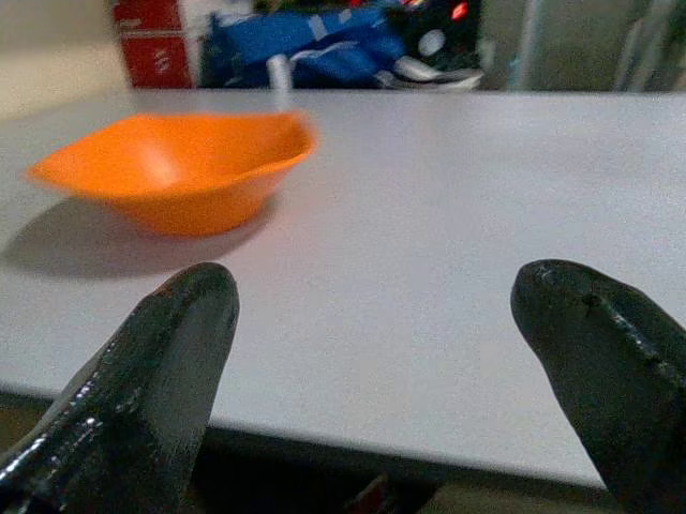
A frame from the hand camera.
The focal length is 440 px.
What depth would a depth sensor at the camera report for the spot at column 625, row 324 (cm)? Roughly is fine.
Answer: 7 centimeters.
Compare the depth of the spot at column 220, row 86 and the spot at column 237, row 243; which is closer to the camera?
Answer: The spot at column 237, row 243.
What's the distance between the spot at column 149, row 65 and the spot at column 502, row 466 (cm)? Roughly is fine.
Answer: 97 centimeters.
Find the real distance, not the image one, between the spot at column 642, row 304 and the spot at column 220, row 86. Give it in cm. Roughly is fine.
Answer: 93 centimeters.
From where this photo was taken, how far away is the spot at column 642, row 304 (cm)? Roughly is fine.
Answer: 7 centimeters.
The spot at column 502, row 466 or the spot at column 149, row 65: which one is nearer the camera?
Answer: The spot at column 502, row 466.
